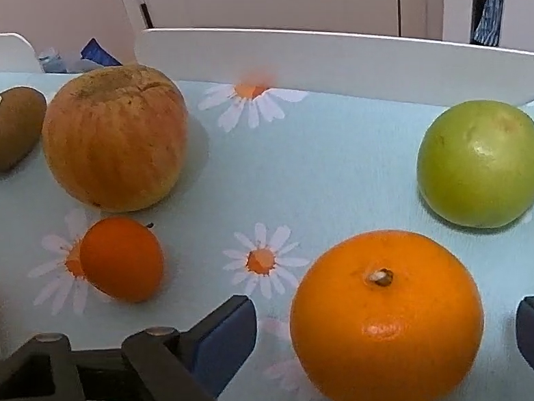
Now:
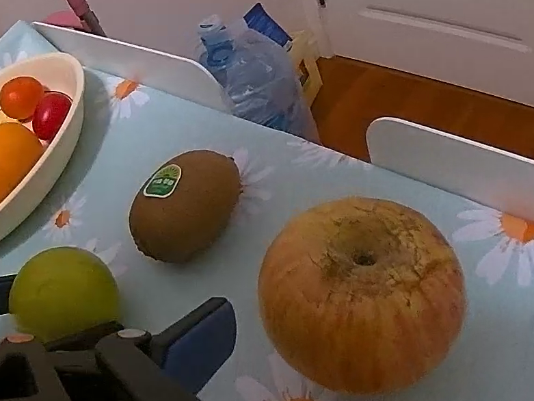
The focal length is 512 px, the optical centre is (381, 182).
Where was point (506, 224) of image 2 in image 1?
[239, 90]
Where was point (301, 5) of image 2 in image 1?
[131, 32]
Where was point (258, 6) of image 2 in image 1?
[92, 42]
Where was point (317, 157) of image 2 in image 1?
hidden
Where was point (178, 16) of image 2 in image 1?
hidden
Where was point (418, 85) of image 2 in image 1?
hidden
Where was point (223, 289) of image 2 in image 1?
[34, 183]
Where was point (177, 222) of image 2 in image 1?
out of view
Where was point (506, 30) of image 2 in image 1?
[323, 26]
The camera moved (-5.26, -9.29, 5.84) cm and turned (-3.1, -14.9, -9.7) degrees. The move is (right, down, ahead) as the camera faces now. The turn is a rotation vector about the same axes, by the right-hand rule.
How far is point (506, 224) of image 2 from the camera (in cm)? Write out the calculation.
In image 1: (239, 90)
Lens distortion: too large to triangulate
Depth ≈ 22.9 cm
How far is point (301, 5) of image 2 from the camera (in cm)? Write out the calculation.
In image 1: (131, 32)
Lens distortion: too large to triangulate
Depth ≈ 146.9 cm
